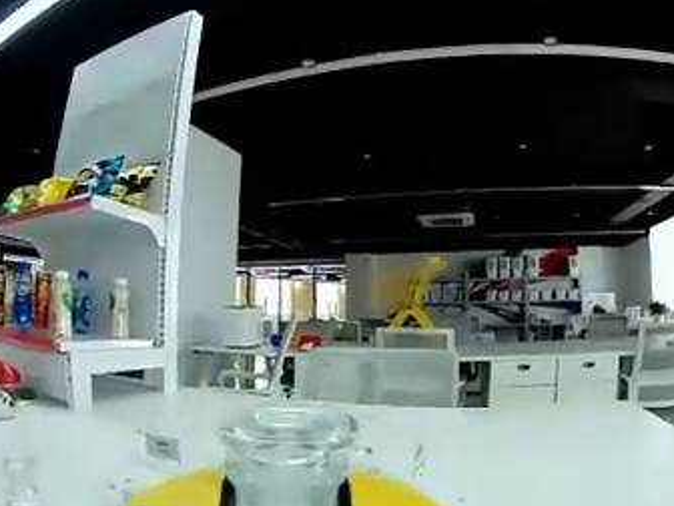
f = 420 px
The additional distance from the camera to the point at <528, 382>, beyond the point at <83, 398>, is 1.3m.
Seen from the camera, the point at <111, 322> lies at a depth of 1.1m.
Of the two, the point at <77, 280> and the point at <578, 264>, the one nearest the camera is the point at <77, 280>.
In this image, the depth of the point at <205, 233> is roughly 3.4m.
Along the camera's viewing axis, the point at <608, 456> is 0.6m out.
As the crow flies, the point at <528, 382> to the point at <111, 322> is 2.1m.
